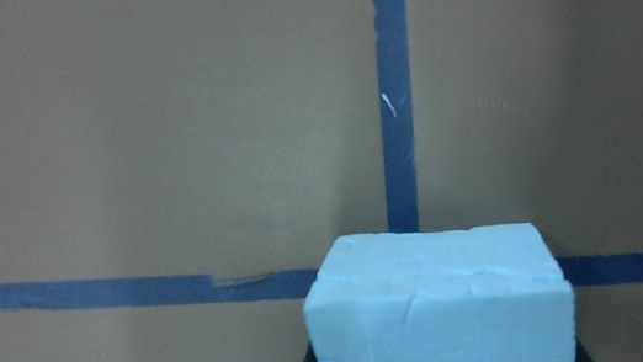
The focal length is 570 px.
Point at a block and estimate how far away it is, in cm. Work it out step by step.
Location: (441, 331)
Edge pixels: (311, 337), (573, 337)
Apparent span = 573 - 311 = 262 px
True span: about 5.6 cm
Distance from the camera = focal length * true span / apparent span = 570 * 5.6 / 262 = 12.2 cm
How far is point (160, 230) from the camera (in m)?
0.187
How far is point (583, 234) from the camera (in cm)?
18.0
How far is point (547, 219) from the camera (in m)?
0.180
